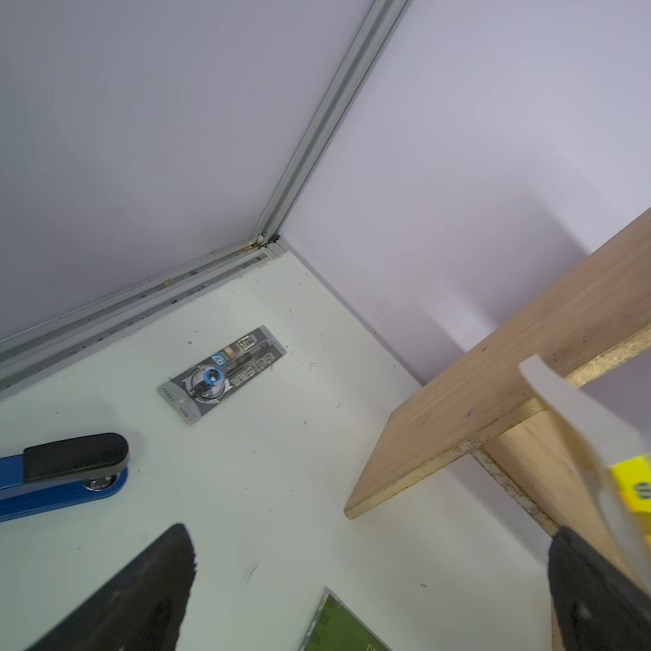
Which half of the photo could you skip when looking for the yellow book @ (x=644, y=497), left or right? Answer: left
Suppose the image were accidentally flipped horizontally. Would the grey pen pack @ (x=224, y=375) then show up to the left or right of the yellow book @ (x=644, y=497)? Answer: right
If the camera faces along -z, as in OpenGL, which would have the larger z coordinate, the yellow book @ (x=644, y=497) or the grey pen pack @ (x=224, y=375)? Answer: the yellow book
